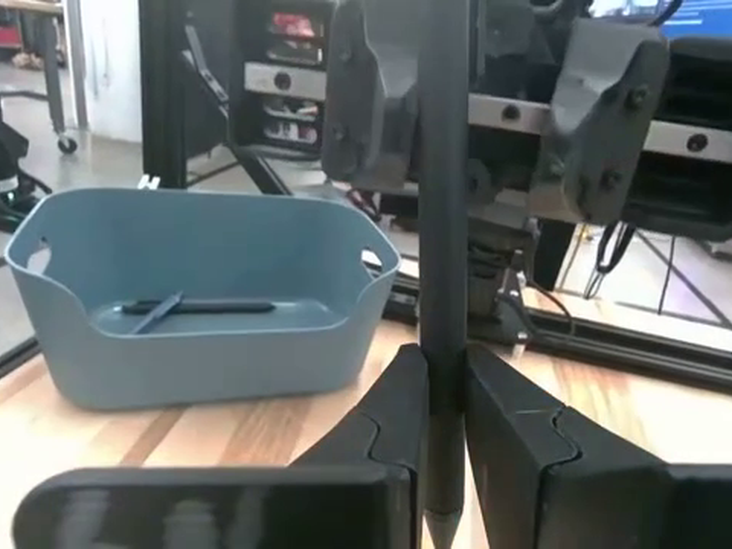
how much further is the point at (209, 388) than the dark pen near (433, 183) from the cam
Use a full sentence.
The depth of the point at (209, 388) minus the depth of the dark pen near (433, 183) comes out to 11.3 in.
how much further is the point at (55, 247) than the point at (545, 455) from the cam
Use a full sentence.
The depth of the point at (55, 247) minus the depth of the point at (545, 455) comes out to 13.7 in.
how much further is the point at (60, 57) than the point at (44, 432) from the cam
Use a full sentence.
The depth of the point at (60, 57) minus the depth of the point at (44, 432) comes out to 130.2 in.
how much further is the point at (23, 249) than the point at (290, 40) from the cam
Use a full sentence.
The depth of the point at (23, 249) minus the depth of the point at (290, 40) comes out to 6.7 in.
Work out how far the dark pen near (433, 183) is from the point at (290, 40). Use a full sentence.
Taking depth into account, the dark pen near (433, 183) and the point at (290, 40) are 4.5 in apart.
